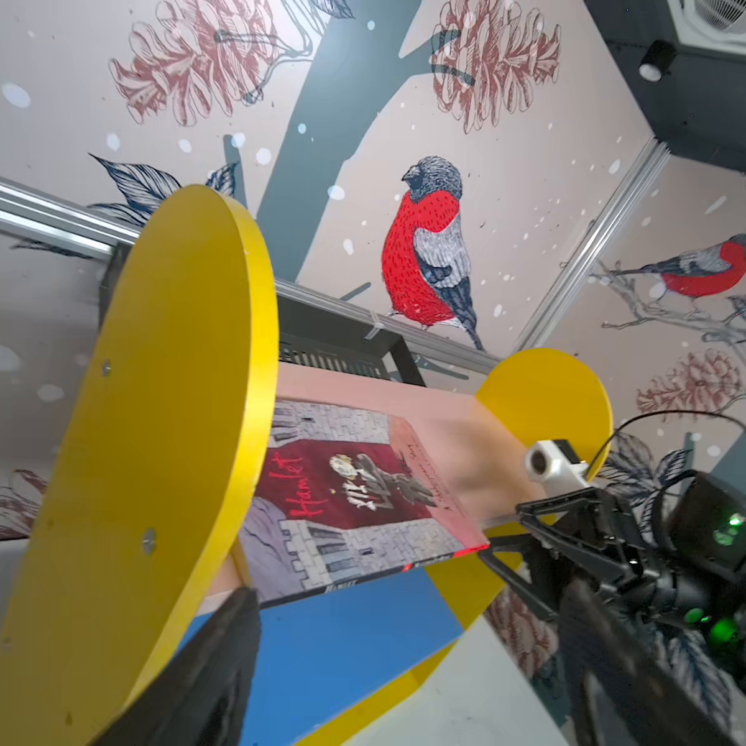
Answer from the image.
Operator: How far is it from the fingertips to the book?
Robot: 18.1 centimetres
